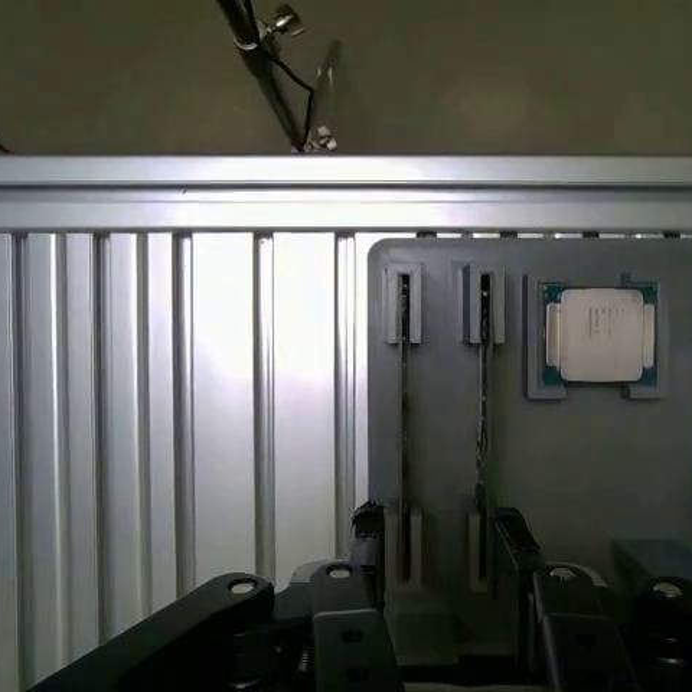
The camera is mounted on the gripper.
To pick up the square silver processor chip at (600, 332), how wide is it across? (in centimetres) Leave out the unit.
4.9
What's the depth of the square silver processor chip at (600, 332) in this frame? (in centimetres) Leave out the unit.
25.3
